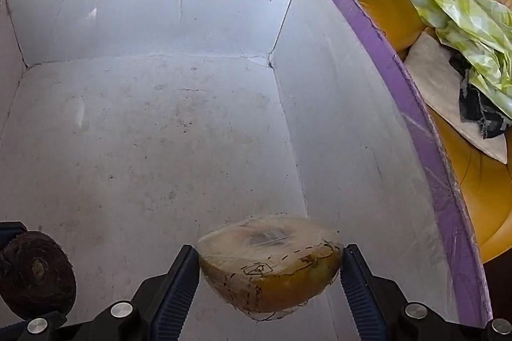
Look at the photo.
Does the plastic-wrapped cut yellow fruit @ (269, 273) surpass 7.4 centimeters in width?
nope
distance camera the dark fruit @ (35, 281)
9.5 centimeters from the camera.
Say the depth of the plastic-wrapped cut yellow fruit @ (269, 273).
Looks like 10.4 centimeters.
how far between the box @ (365, 33) and the plastic-wrapped cut yellow fruit @ (269, 273)
Close to 13.5 centimeters.
